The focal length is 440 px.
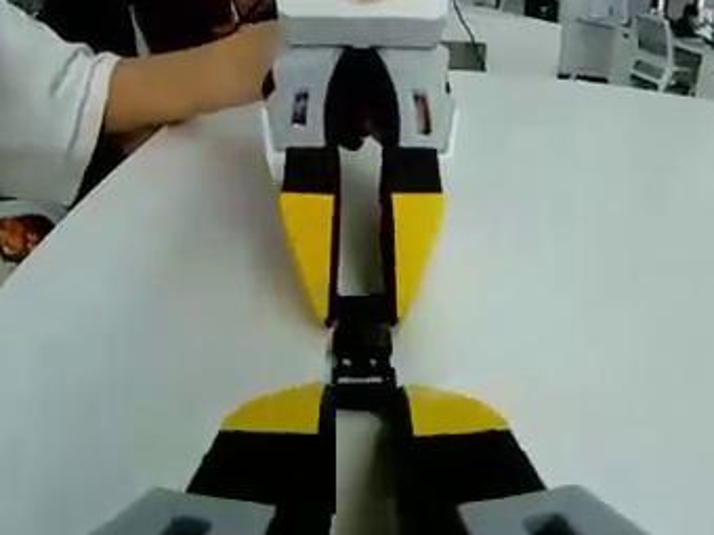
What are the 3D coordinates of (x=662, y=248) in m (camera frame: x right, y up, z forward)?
(0.167, 0.004, 0.201)

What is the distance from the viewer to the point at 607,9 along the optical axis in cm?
328.5

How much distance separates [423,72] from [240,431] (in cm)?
16.7

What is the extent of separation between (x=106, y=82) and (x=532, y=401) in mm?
395

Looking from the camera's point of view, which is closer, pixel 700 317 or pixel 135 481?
pixel 135 481

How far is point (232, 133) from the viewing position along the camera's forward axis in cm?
34.0

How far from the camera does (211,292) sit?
0.180m

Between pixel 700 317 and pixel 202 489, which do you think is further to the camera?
pixel 700 317

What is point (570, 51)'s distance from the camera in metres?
3.882

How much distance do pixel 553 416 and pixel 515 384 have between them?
1.8 cm

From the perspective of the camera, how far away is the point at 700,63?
2.071 m

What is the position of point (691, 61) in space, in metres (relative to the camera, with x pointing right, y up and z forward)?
(2.362, 1.330, 2.181)

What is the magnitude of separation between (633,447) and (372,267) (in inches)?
5.16

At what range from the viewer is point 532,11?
13.866ft

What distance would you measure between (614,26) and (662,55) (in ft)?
3.183

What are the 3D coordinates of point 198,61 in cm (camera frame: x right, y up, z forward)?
(-13.6, 16.9, 32.6)

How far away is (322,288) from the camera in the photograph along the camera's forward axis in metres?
0.162

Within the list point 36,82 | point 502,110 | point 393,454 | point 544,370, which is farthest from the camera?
point 502,110

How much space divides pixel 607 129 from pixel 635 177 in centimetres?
12.5

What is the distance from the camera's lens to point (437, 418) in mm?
97

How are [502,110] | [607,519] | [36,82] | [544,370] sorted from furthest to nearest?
[502,110] → [36,82] → [544,370] → [607,519]

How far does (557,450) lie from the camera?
118mm

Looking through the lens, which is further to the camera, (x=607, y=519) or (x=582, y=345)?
(x=582, y=345)
